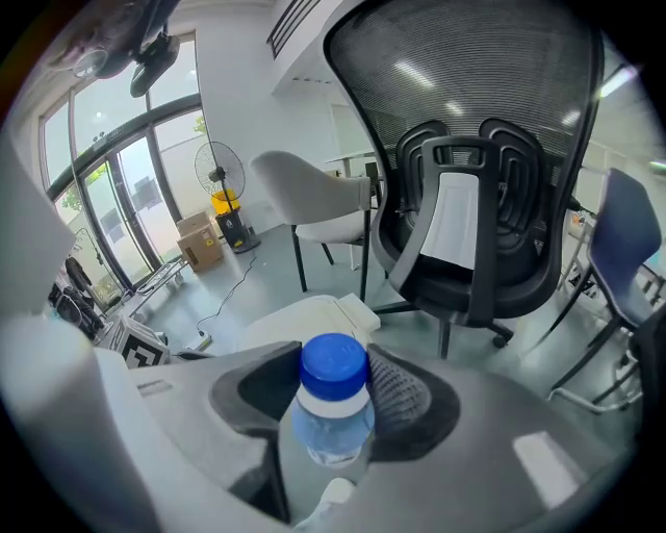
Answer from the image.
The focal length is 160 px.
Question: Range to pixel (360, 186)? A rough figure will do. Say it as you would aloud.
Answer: fifty centimetres

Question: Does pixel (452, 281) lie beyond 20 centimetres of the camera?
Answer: yes

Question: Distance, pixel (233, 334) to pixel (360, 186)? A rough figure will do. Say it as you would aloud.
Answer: one hundred four centimetres

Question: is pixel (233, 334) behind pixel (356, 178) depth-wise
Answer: yes

